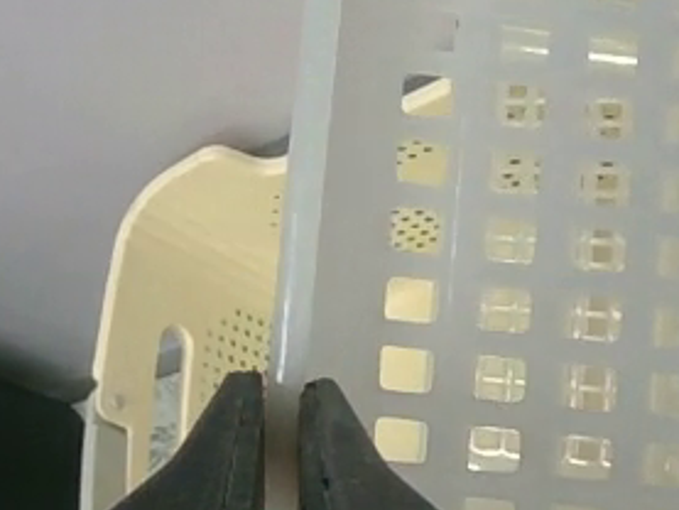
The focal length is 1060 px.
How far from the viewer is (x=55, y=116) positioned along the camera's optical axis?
596 millimetres

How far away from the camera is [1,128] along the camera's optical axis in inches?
23.88

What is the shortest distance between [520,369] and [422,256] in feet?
0.076

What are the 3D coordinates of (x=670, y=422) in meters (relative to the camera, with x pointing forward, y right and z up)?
(0.166, 0.051, -0.026)

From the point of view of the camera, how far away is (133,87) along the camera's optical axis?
0.572 meters

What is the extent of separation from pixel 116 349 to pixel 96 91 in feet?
0.467

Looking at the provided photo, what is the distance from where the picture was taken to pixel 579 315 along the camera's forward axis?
6.73 inches

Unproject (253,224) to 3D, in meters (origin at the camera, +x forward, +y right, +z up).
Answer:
(0.641, -0.053, 0.018)

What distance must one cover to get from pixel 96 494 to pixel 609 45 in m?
0.432

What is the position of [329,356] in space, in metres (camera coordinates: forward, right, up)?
(0.152, -0.002, -0.015)

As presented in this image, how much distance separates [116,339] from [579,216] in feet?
1.463

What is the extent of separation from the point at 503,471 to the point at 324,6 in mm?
76

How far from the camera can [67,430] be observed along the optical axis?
89.4 cm

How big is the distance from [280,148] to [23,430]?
0.377 meters

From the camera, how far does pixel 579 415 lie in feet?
0.540

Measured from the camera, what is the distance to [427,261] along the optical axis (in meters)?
0.167

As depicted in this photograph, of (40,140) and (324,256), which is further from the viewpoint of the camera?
(40,140)

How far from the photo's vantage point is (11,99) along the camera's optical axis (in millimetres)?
585

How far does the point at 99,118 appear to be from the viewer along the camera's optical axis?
1.966 feet
